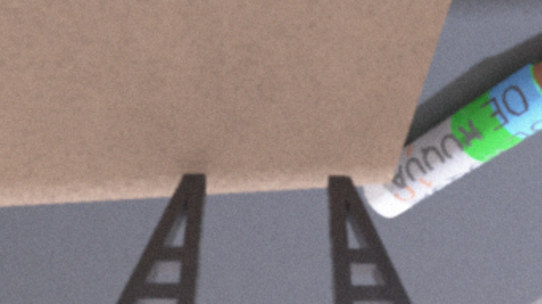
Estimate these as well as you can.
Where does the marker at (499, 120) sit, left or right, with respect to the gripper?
Right, I think.

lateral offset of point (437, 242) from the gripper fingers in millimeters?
It comes to 69 mm right.

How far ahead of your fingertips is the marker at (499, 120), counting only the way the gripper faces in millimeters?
Still 45 mm.

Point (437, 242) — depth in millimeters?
Somewhere near 287 mm.

